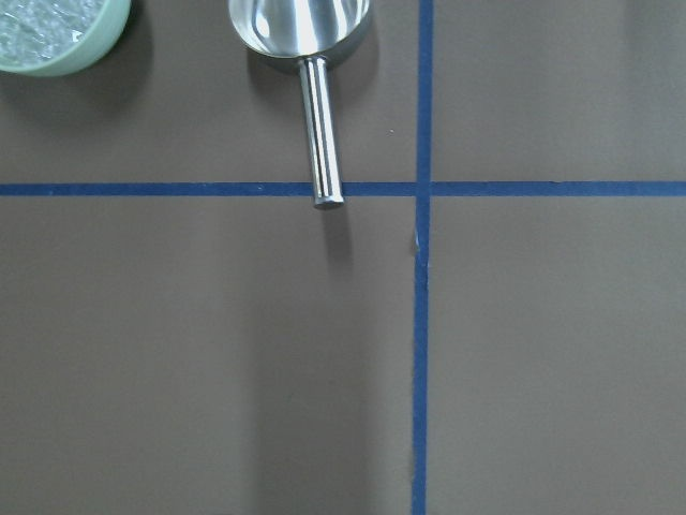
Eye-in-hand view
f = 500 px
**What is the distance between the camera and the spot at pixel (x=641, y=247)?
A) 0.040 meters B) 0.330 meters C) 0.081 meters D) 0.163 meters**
B

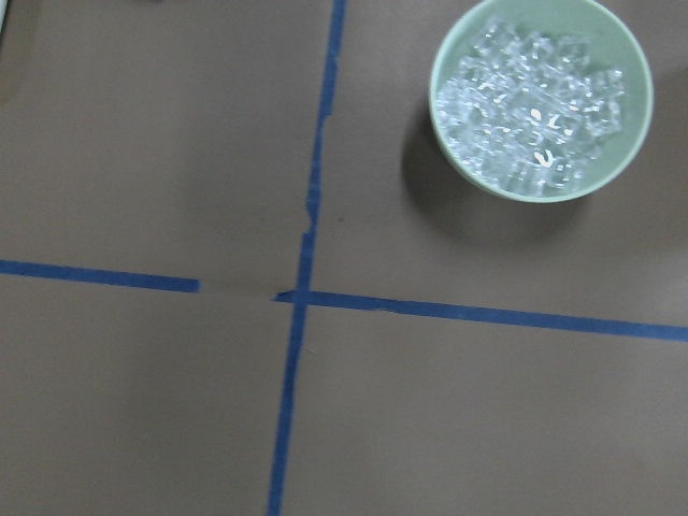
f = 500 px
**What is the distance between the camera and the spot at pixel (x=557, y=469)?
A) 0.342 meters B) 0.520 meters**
A

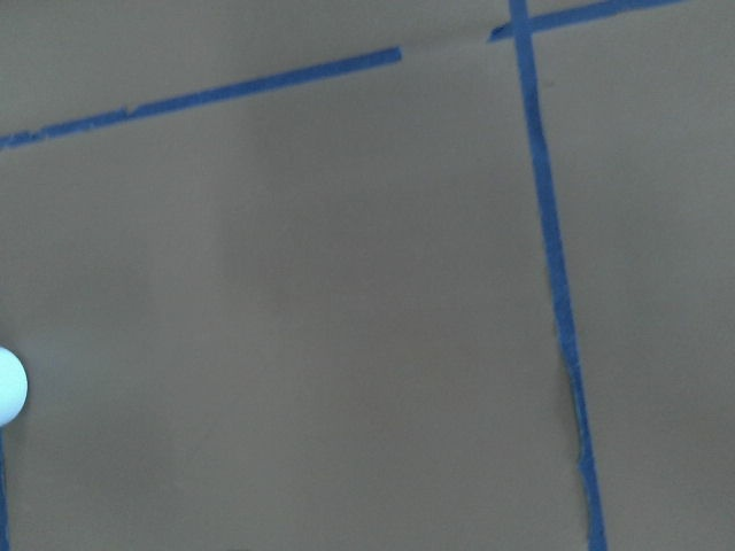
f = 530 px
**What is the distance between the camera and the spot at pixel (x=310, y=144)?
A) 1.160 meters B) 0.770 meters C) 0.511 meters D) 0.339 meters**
D

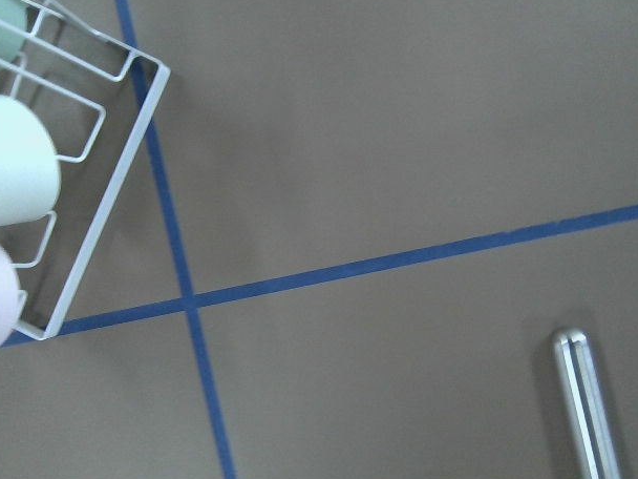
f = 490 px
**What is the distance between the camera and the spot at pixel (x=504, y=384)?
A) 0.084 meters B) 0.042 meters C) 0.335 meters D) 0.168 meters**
C

